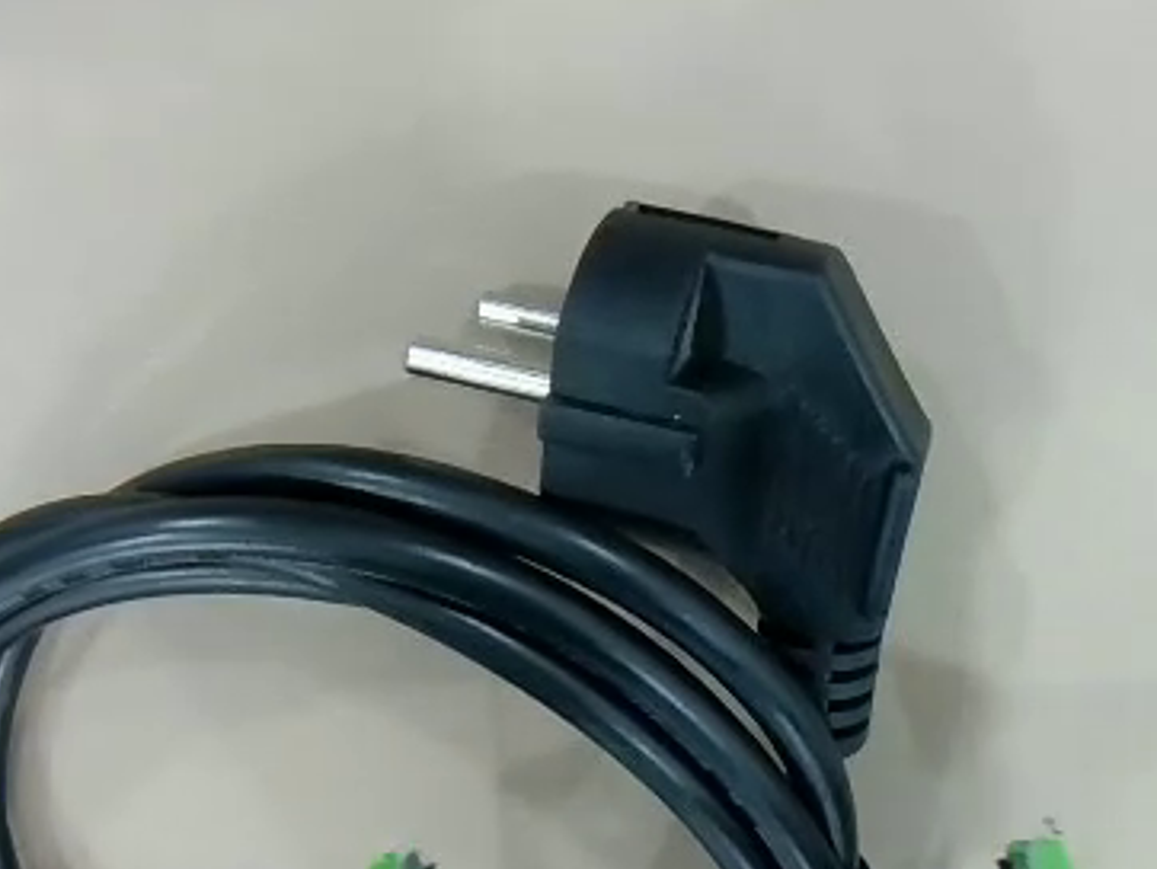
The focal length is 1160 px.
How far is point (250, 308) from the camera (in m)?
0.134
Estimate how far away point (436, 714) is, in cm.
15.4
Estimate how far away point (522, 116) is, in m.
0.127
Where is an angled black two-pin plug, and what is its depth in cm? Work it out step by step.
Pixel: (727, 397)
Edges: (652, 526), (857, 285)
Size in the image = sqrt((857 - 652)^2 + (526 - 285)^2) = 316 px
Physical size: about 3.2 cm
Distance from the camera = focal length * physical size / size in the image = 1160 * 3.2 / 316 = 11.7 cm
